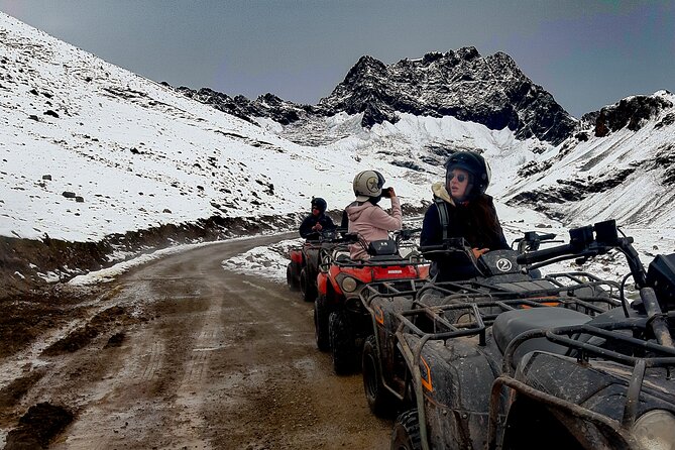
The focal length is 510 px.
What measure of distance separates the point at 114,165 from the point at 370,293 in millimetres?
31449

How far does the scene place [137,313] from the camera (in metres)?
8.44

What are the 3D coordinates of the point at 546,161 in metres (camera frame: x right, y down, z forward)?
(23.64, -7.14, 57.94)

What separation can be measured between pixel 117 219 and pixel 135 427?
59.0 ft

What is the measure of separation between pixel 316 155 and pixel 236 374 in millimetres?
63889

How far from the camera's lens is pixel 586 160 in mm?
42906

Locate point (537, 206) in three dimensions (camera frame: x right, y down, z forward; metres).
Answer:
(15.84, -1.48, 40.59)

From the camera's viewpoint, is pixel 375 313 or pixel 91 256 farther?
pixel 91 256

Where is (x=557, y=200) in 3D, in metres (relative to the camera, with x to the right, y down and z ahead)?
(16.87, -1.90, 39.25)

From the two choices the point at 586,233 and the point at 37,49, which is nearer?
the point at 586,233

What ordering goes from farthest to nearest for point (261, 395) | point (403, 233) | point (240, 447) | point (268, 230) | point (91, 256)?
1. point (268, 230)
2. point (91, 256)
3. point (403, 233)
4. point (261, 395)
5. point (240, 447)

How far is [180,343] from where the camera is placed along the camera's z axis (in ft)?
21.8

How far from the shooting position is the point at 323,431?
13.4ft

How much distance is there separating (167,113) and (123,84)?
887cm

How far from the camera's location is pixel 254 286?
11641 millimetres

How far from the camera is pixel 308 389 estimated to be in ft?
16.3

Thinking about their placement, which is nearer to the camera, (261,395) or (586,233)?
(586,233)

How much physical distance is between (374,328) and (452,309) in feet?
3.59

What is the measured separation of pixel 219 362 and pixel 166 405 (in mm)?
1257

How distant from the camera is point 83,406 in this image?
14.9ft

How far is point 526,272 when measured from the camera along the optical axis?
2.94 metres

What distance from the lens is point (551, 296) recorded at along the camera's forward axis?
3.48 metres

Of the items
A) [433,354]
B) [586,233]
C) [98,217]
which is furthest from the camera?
[98,217]
